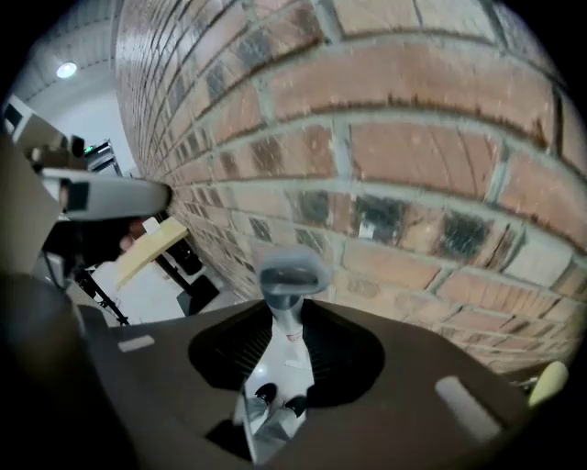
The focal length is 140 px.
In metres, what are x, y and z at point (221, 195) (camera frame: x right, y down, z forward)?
(-0.143, -0.076, 0.254)

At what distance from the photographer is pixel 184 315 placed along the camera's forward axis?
98.1 cm

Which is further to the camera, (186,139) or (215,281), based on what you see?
(215,281)

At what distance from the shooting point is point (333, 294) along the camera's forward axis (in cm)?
23.4

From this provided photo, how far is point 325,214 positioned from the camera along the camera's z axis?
14.8cm

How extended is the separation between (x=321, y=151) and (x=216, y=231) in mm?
402

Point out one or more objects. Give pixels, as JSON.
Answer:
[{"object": "broom", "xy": [289, 314]}]

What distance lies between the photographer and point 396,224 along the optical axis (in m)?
0.107

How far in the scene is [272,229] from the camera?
22.2cm

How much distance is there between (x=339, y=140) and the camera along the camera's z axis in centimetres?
9.6

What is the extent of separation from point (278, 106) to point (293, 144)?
0.040 m

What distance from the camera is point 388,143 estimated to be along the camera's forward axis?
0.078m

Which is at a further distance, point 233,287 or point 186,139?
point 233,287

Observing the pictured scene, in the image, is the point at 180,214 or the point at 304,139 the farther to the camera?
the point at 180,214

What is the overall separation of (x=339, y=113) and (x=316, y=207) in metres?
0.091

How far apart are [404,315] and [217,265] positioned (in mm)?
910

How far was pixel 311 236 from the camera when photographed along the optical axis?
0.591ft

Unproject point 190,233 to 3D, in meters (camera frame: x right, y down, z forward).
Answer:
(-0.697, 0.005, 0.815)
